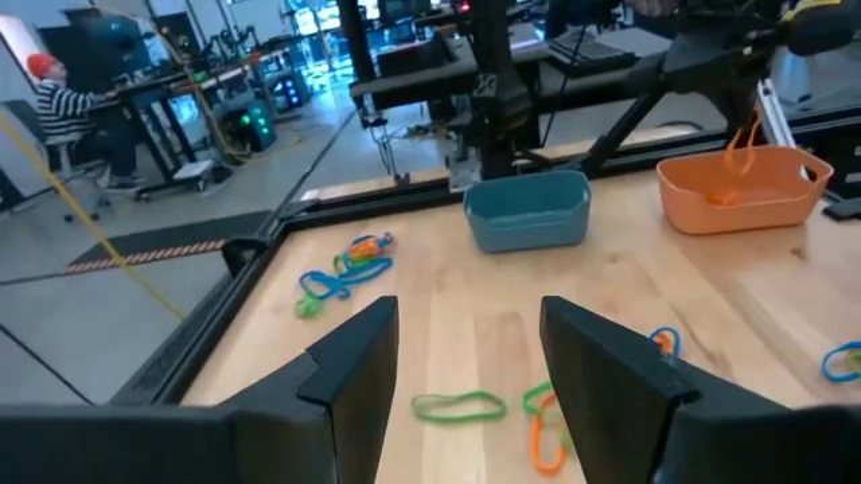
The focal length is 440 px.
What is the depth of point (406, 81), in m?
0.994
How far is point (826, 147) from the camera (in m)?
0.626
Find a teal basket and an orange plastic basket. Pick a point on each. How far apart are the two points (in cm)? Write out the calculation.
Teal basket: at (528, 210), depth ~ 59.8 cm
Orange plastic basket: at (740, 209), depth ~ 46.2 cm
Gap across the image ~ 20.0 cm
Depth gap = 59.8 - 46.2 = 13.6 cm
Straight-line distance = sqrt(gap across the image**2 + depth gap**2) = sqrt(20.0**2 + 13.6**2) = 24.2 cm
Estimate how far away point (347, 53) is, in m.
1.031
